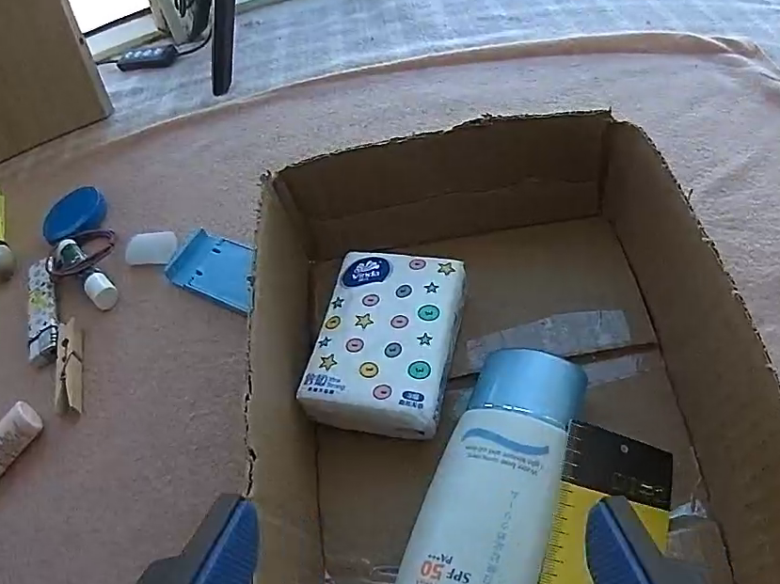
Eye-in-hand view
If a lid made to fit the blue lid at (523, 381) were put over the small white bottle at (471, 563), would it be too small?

yes

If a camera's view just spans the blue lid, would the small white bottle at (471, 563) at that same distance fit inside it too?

no

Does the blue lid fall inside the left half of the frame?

no

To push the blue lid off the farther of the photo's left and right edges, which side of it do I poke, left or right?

right

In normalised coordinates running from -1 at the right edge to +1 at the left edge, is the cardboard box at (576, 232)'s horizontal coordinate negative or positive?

negative

